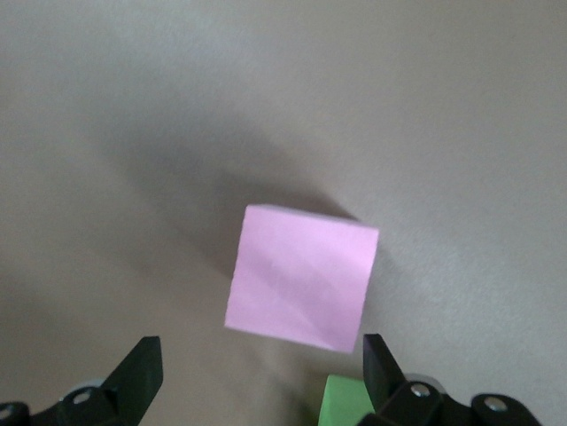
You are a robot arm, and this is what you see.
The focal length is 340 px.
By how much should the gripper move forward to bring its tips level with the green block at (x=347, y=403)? 0.020 meters
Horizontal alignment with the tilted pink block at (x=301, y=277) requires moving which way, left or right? right
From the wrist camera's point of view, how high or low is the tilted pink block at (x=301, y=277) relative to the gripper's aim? 0.031 meters up
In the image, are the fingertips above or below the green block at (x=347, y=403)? above
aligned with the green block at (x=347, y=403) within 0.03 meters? no
